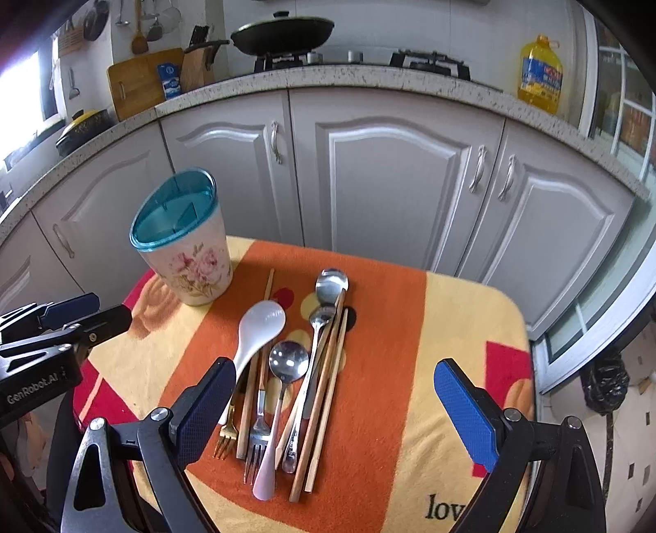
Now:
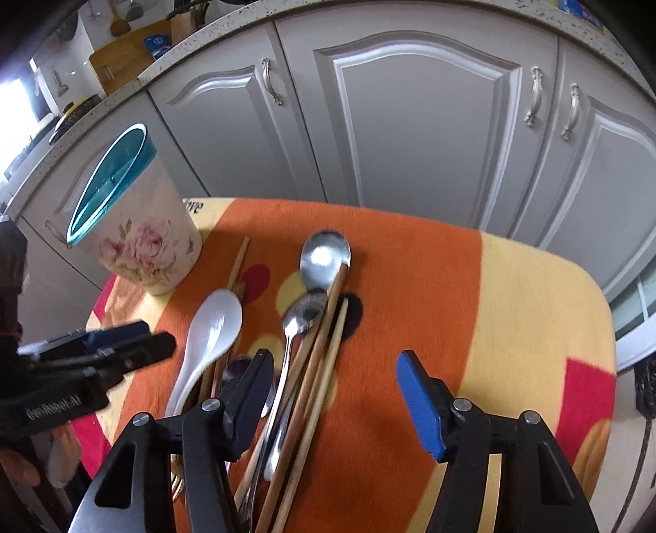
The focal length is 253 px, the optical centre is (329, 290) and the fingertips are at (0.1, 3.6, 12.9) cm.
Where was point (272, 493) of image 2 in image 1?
[312, 425]
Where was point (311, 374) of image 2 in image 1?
[331, 350]
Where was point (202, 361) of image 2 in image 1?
[253, 346]
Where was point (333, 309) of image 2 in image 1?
[340, 314]
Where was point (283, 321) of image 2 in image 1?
[309, 320]
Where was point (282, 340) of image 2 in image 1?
[309, 332]
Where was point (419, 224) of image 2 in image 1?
[388, 267]
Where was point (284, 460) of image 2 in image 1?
[318, 403]
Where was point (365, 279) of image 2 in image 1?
[357, 298]
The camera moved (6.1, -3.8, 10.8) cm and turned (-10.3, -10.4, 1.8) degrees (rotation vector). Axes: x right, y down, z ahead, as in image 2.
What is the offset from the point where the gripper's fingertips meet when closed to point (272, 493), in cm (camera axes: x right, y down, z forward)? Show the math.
Match in image 1: (312, 425)
Lens distortion: too large to triangulate
Depth ≈ 11.2 cm
Right of the camera ≈ -3.4 cm
Down from the camera ≈ 12.0 cm
Offset = (right, down, depth) − fingertips = (-3.4, 12.0, 11.2) − (0.1, 3.6, 12.9) = (-3.5, 8.4, -1.7) cm
Would the fingertips close on that exact spot? no
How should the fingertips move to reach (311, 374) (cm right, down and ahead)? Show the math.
Match in image 1: (331, 350)
Lens distortion: small
Corrected for the turn = (331, 350) rotated by (10.3, 10.4, -1.8) degrees = (378, 303)
Disparity in y = 303 − 374 = -71 px
Pixels from centre = 303 − 290 = 13 px
Depth = (focal length × move down − pixels from centre × move ahead) ÷ disparity = (253 × (-3.8) − 13 × 10.8) ÷ (-71) = (-961.4 − 140.4) ÷ (-71) = -1101.8 ÷ (-71) = 15.5 cm
Right of the camera ≈ -1.2 cm
Down from the camera ≈ 5.4 cm
Offset = (right, down, depth) − fingertips = (-1.2, 5.4, 15.5) − (0.1, 3.6, 12.9) = (-1.3, 1.8, 2.6) cm
Would the fingertips close on that exact spot? no
